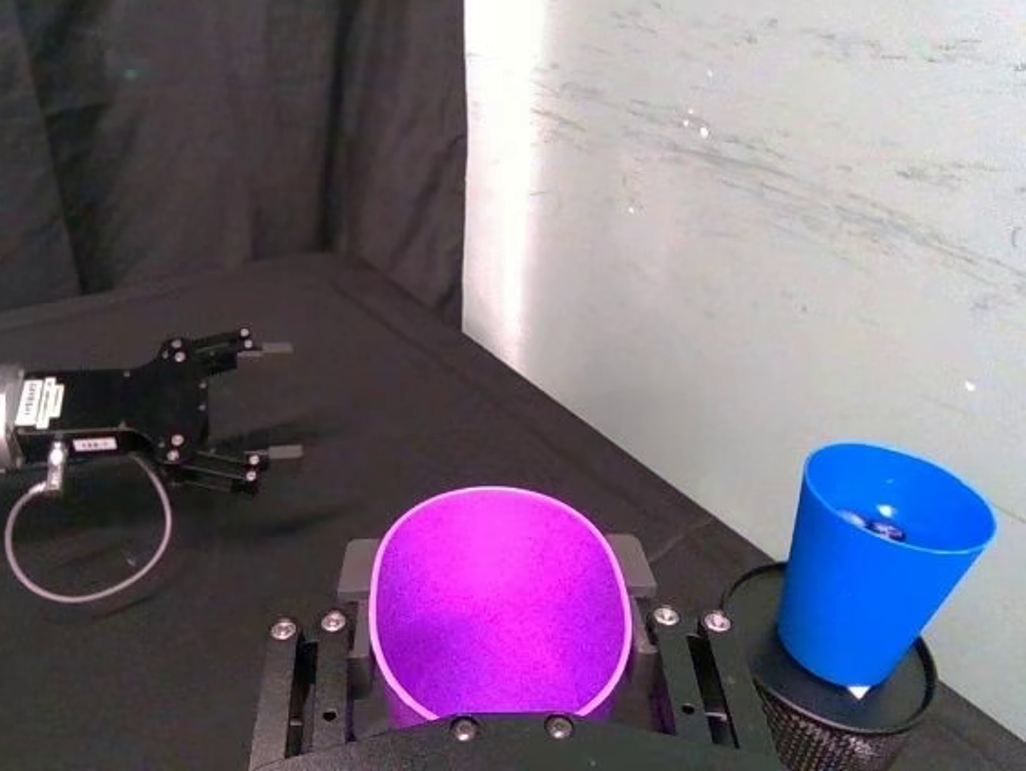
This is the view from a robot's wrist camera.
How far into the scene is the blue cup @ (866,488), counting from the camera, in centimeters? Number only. 29.5
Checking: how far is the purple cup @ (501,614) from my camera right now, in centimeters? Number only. 16.8
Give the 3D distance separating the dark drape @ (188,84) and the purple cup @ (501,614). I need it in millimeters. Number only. 734
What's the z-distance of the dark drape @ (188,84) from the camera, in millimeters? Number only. 760
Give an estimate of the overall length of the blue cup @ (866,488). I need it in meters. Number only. 0.095
